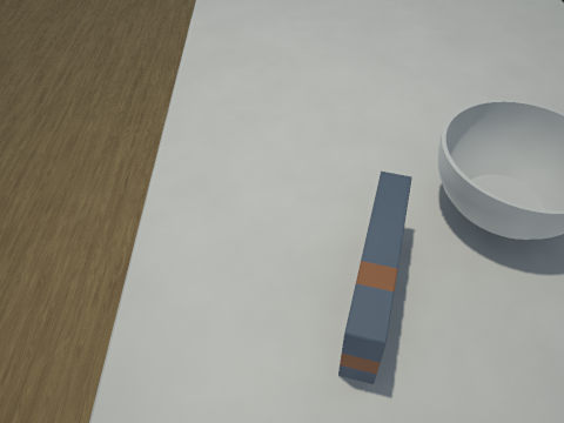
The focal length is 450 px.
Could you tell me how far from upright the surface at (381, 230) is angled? 90°.
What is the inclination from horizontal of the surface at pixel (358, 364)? 90°.
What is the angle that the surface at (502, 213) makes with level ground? 86°.
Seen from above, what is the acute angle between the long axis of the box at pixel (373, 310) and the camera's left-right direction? 73°.
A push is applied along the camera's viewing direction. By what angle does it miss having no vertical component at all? 48°.
